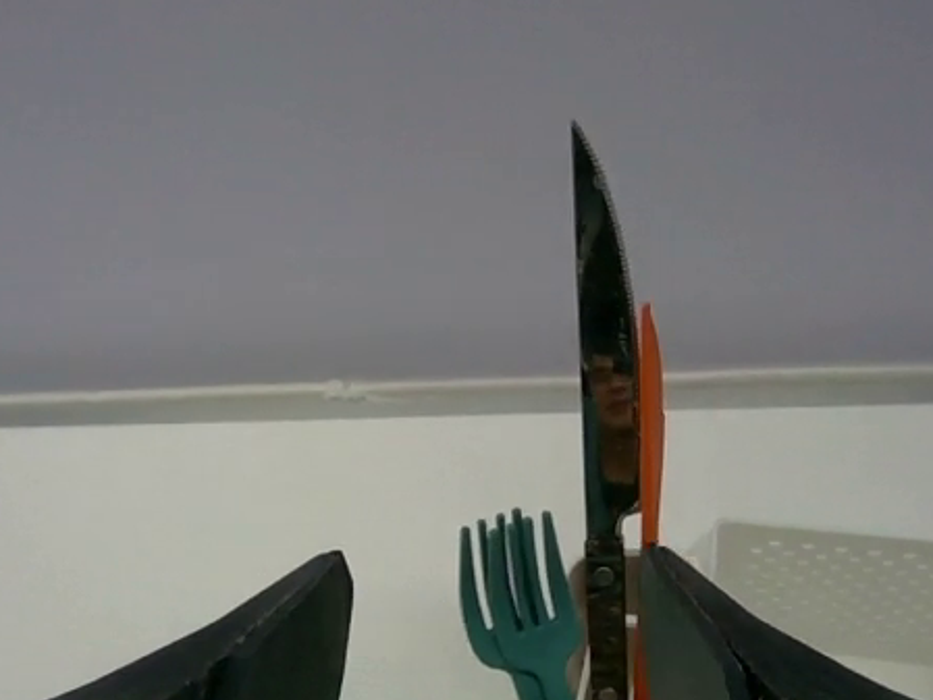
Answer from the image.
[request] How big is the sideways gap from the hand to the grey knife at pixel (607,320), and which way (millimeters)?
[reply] 29 right
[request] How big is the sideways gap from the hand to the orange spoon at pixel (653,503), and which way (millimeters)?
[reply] 46 right
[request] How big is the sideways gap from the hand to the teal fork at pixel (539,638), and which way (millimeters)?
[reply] 10 right
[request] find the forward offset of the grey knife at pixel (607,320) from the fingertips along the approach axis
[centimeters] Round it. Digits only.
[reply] 9
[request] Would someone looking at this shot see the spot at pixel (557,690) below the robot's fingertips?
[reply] yes
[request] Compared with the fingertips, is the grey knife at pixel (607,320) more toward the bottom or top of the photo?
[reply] top
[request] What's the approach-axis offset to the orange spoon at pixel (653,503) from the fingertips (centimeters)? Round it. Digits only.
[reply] 7
